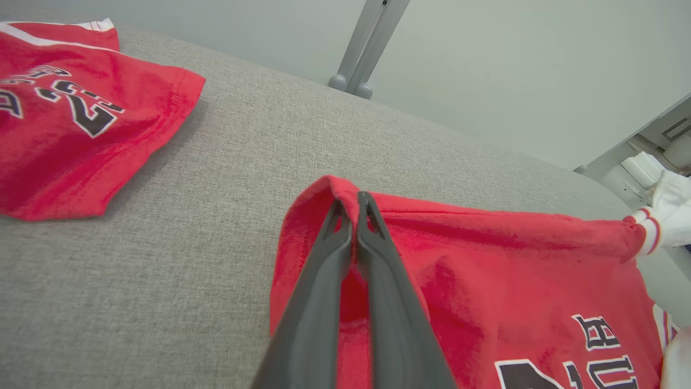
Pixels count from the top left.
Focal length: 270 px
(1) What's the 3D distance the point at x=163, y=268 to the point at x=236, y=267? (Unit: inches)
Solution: 1.3 in
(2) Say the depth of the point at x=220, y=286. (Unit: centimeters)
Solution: 12.8 cm
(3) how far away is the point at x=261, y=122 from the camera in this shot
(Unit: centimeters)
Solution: 20.9 cm
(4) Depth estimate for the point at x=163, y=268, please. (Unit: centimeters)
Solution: 12.3 cm
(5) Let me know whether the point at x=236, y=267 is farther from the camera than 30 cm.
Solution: nope
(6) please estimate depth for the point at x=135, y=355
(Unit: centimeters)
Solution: 10.2 cm
